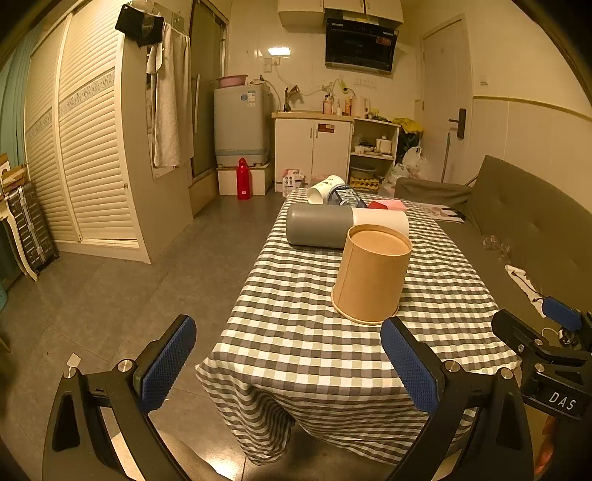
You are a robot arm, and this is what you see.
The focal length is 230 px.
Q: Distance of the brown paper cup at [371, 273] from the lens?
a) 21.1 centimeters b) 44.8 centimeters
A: a
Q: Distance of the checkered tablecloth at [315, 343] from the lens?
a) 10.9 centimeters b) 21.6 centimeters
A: b
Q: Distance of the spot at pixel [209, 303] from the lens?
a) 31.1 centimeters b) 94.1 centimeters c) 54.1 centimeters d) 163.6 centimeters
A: b
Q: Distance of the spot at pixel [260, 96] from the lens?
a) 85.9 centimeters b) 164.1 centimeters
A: b
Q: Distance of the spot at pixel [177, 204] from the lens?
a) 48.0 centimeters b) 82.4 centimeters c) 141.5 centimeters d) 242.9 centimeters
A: c
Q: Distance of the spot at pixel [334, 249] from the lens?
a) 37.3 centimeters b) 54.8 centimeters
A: a
